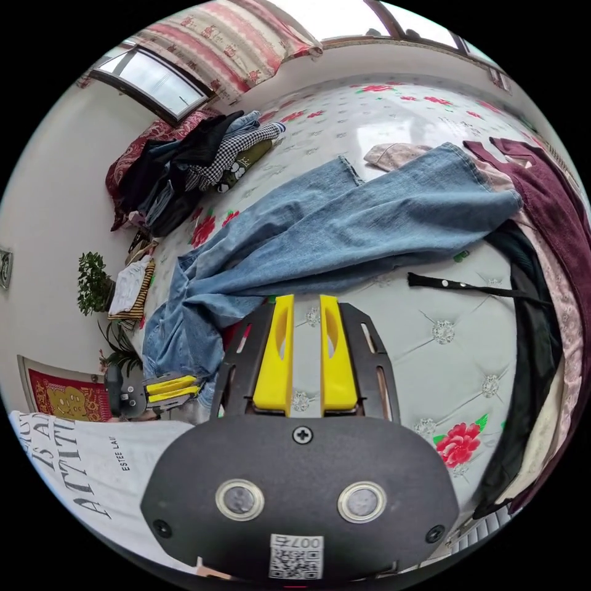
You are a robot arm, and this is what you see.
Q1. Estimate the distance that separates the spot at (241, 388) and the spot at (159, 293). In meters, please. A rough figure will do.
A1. roughly 0.68 meters

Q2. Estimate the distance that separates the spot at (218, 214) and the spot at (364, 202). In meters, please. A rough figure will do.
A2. roughly 0.43 meters

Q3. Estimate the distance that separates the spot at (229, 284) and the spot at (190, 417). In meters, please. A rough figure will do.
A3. roughly 0.32 meters

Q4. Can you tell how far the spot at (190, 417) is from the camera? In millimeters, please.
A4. roughly 301 millimeters

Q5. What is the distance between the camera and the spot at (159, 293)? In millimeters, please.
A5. roughly 532 millimeters

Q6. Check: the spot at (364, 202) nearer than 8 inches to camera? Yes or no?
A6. no

